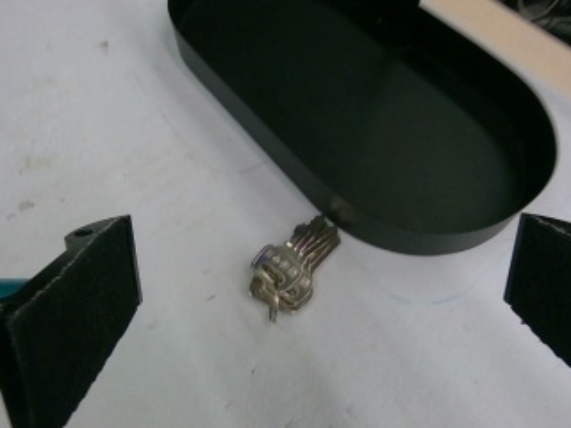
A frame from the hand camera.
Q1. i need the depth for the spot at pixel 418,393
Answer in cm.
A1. 18.3

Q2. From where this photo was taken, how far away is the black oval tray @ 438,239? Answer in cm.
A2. 19.5

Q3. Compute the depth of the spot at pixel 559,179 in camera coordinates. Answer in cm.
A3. 24.2

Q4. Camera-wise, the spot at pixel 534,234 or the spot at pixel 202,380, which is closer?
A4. spot at pixel 534,234

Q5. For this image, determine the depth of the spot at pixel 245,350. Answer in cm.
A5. 19.0

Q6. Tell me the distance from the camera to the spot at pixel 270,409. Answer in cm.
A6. 17.9

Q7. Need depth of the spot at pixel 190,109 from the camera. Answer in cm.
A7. 26.2

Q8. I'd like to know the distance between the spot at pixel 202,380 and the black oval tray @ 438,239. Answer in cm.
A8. 13.4

